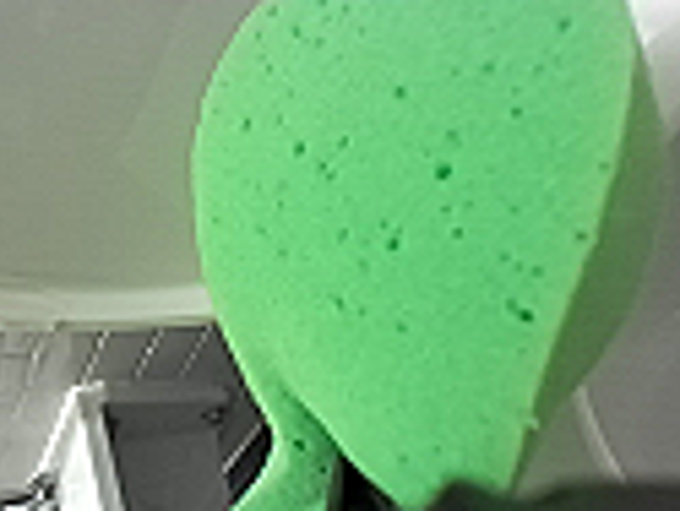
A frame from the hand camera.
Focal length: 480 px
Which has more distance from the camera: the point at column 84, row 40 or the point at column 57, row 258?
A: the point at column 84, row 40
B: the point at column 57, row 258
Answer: B: the point at column 57, row 258
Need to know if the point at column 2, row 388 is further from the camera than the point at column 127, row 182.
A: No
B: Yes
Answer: B: Yes
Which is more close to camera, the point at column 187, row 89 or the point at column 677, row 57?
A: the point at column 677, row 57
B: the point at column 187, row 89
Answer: A: the point at column 677, row 57
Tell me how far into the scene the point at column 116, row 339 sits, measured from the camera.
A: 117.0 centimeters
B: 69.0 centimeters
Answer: B: 69.0 centimeters
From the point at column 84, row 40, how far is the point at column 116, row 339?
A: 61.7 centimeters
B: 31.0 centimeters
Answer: A: 61.7 centimeters
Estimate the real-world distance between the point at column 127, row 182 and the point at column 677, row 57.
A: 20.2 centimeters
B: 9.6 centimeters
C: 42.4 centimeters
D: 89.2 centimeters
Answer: A: 20.2 centimeters
